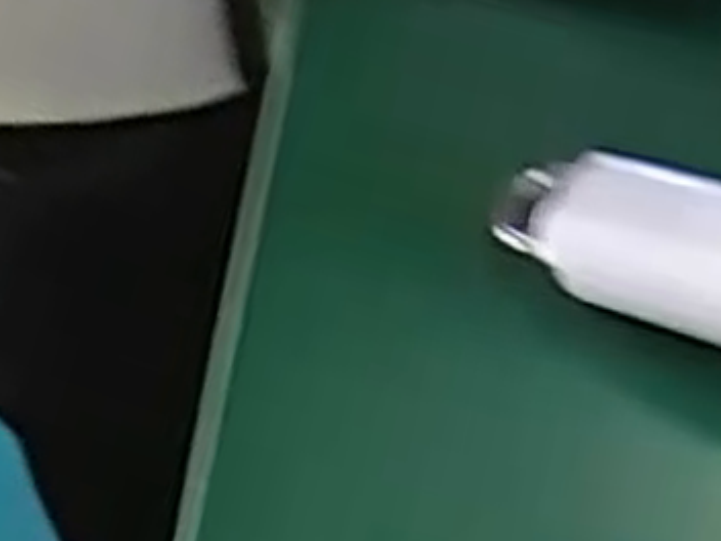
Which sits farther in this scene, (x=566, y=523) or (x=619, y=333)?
(x=566, y=523)

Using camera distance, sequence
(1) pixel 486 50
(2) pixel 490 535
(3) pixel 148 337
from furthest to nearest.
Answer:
(3) pixel 148 337 → (2) pixel 490 535 → (1) pixel 486 50

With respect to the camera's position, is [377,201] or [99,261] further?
[99,261]

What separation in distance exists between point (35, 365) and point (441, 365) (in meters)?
0.191

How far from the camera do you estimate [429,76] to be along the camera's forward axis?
0.520 m

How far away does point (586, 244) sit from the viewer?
1.346 ft

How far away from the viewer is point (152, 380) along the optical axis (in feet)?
2.123

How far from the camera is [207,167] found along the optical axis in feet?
1.911

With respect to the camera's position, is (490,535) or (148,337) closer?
(490,535)

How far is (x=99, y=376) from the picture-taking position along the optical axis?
0.653m

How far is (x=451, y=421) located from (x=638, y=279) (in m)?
0.165

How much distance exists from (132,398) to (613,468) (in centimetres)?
21.0

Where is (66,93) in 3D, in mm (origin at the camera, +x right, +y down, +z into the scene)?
(-98, -59, 554)

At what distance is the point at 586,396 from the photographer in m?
0.523

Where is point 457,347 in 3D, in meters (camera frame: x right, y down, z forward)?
(0.033, 0.026, 0.543)

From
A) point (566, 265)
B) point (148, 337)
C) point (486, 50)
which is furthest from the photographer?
point (148, 337)

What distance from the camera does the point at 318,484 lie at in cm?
58.0

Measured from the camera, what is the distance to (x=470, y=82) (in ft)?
1.691

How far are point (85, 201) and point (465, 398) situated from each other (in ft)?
0.532

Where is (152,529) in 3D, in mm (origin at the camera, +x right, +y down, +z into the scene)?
(-87, 110, 692)

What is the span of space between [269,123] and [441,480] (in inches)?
5.40

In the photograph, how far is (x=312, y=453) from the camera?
57.7 cm
